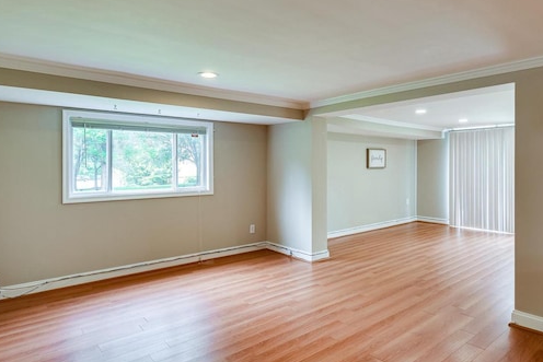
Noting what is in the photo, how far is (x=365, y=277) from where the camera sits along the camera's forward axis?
4.35 m

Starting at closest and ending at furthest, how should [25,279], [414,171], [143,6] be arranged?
[143,6], [25,279], [414,171]

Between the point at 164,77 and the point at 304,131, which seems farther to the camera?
the point at 304,131

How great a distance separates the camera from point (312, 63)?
3103 mm

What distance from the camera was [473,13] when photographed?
6.83 feet

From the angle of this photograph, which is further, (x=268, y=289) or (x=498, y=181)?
(x=498, y=181)

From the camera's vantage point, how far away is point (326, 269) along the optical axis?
468 centimetres

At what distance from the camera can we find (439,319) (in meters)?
3.09

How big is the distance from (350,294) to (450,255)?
247cm

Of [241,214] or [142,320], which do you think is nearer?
[142,320]

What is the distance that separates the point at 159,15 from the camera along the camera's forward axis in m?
2.17

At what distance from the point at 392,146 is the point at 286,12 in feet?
21.8

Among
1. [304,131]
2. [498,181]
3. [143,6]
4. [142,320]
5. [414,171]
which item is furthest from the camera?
[414,171]

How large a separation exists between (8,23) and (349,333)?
10.7ft

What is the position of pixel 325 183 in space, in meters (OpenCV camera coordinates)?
(0.80, 0.03, 5.17)

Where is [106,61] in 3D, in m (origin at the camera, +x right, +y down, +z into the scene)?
(-1.40, -1.02, 3.11)

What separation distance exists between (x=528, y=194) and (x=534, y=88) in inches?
35.0

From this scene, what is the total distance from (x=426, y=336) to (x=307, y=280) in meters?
1.67

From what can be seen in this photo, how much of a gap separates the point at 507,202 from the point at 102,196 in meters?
7.27

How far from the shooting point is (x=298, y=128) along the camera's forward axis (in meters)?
5.20

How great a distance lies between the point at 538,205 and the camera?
9.48 feet

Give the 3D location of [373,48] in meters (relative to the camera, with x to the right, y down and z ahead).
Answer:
(0.78, -1.01, 2.70)

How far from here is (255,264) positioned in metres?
4.99
